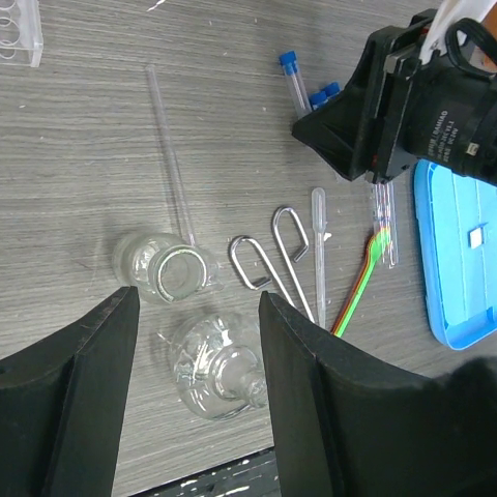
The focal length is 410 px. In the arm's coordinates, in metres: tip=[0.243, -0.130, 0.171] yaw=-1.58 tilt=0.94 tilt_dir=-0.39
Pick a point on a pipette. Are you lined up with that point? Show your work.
Pipette: pixel (319, 209)
Spot straight below the gripper: (99, 266)
Error right in the picture ≈ 0.195 m
Error up in the picture ≈ 0.047 m
Picture right, in the arm's axes = (cos(yaw), sin(yaw)) = (cos(-1.58), sin(-1.58)) = (-0.009, -1.000)
Picture up, in the arm's axes = (-sin(yaw), cos(yaw)) = (1.000, -0.009)
Move = error right * picture right + error up * picture up = 0.195 * (-0.009, -1.000) + 0.047 * (1.000, -0.009) = (0.045, -0.195) m
Target = tip + move = (0.243, -0.130) + (0.045, -0.195) = (0.288, -0.325) m
Distance to move = sqrt(0.045^2 + (-0.195)^2) = 0.200 m
Lined up (within 0.02 m)? 0.200 >= 0.02, so no
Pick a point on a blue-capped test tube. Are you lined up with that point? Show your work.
Blue-capped test tube: pixel (289, 59)
Spot straight below the gripper: (99, 266)
Error right in the picture ≈ 0.152 m
Error up in the picture ≈ 0.169 m
Picture right, in the arm's axes = (cos(yaw), sin(yaw)) = (cos(-1.58), sin(-1.58)) = (-0.009, -1.000)
Picture up, in the arm's axes = (-sin(yaw), cos(yaw)) = (1.000, -0.009)
Move = error right * picture right + error up * picture up = 0.152 * (-0.009, -1.000) + 0.169 * (1.000, -0.009) = (0.168, -0.154) m
Target = tip + move = (0.243, -0.130) + (0.168, -0.154) = (0.411, -0.284) m
Distance to move = sqrt(0.168^2 + (-0.154)^2) = 0.228 m
Lined up (within 0.02 m)? 0.228 >= 0.02, so no
